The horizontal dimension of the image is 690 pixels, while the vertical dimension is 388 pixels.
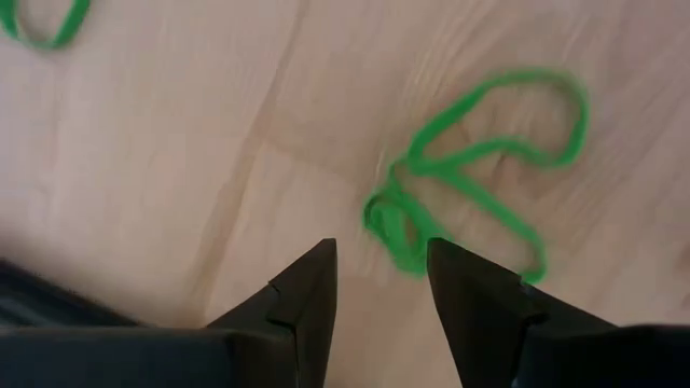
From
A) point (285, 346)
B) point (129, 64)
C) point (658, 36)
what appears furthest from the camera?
point (129, 64)

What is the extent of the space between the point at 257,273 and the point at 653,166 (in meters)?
0.166

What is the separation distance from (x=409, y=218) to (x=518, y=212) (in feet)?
0.142

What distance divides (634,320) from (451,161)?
10.3cm

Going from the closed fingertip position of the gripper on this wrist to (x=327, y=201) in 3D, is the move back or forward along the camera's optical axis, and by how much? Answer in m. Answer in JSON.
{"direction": "forward", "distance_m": 0.039}

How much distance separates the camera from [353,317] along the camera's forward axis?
0.528ft

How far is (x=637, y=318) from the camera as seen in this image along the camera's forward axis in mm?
144

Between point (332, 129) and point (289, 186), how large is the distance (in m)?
0.031

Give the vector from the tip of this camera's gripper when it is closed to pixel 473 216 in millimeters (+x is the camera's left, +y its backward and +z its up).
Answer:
(-41, -32, 12)

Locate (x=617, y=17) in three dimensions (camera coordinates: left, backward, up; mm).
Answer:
(-92, -119, 62)

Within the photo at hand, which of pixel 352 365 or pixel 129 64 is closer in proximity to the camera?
pixel 129 64

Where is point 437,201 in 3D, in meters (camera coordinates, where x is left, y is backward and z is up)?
(-0.036, -0.142, -0.001)

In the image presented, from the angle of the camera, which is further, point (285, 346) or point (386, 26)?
point (386, 26)

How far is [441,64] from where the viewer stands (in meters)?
0.130

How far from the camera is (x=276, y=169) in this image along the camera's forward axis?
14.8 cm

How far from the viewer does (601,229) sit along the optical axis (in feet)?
0.448

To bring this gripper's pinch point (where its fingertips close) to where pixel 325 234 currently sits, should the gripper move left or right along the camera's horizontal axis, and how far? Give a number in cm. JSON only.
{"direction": "left", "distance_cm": 2.0}

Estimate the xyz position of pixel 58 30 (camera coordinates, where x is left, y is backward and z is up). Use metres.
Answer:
(0.122, -0.145, 0.070)

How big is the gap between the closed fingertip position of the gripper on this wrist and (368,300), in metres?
0.055

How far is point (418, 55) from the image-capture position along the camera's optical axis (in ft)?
0.426

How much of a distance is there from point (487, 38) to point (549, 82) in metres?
0.028

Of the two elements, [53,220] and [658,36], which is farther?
[53,220]

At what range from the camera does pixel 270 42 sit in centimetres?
13.5

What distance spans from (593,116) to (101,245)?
0.222 m

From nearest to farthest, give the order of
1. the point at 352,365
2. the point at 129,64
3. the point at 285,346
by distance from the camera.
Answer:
the point at 285,346 → the point at 129,64 → the point at 352,365

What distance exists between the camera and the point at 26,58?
15.1cm

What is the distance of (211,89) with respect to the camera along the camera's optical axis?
143mm
